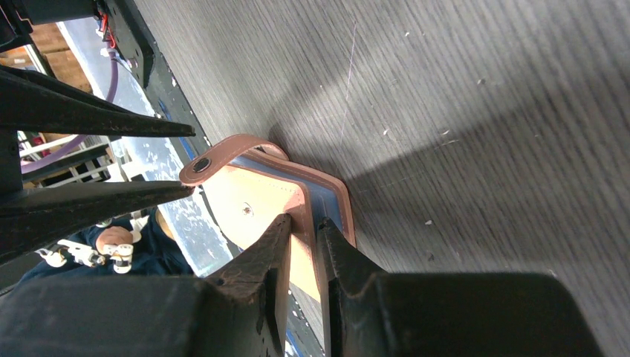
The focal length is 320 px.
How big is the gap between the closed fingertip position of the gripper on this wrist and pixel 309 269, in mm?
24

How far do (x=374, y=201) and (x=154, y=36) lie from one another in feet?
0.748

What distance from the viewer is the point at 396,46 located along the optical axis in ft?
0.297

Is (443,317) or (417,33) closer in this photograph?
(443,317)

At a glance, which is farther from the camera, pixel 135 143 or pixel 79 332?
pixel 135 143

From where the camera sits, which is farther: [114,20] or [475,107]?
[114,20]

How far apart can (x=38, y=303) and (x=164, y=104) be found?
311 mm

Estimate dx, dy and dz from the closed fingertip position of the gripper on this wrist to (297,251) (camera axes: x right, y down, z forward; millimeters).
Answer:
(-3, 15, 5)

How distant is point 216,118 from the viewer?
0.735ft

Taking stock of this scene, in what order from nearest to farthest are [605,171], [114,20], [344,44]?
1. [605,171]
2. [344,44]
3. [114,20]

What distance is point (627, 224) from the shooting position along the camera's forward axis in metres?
0.066

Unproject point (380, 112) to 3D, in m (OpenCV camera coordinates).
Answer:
(0.023, -0.023, 0.106)

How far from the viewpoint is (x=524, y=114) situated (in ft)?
0.238

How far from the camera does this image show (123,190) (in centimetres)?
13.6

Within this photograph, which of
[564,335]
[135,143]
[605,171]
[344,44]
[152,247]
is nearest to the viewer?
[564,335]

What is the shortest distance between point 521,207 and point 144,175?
70.3 centimetres

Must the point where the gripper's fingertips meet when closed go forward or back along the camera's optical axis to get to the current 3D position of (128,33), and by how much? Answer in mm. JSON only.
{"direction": "forward", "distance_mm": 126}

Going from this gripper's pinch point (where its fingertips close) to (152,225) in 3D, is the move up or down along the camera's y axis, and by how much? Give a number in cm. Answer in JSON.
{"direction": "down", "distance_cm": 11.7}

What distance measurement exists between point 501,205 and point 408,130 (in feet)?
0.111

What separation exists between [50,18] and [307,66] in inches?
10.95

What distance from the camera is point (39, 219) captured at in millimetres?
112

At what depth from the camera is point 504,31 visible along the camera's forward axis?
0.069 meters

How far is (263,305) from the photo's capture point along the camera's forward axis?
0.062 meters

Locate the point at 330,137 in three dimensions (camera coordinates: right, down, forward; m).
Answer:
(0.008, -0.018, 0.132)

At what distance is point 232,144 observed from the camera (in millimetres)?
155

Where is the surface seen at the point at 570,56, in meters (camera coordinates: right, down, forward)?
(0.051, -0.025, 0.062)

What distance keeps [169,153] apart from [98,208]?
27.1cm
